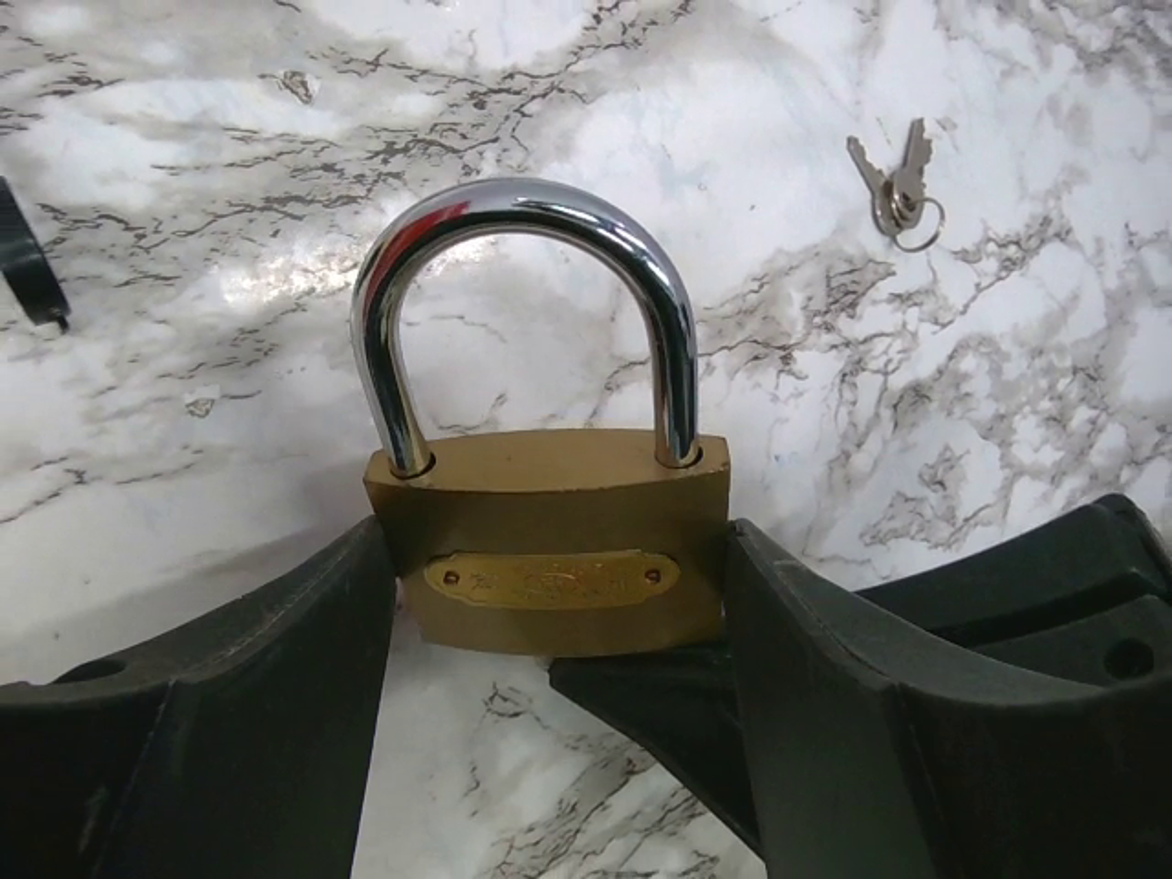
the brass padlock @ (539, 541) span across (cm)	5.7
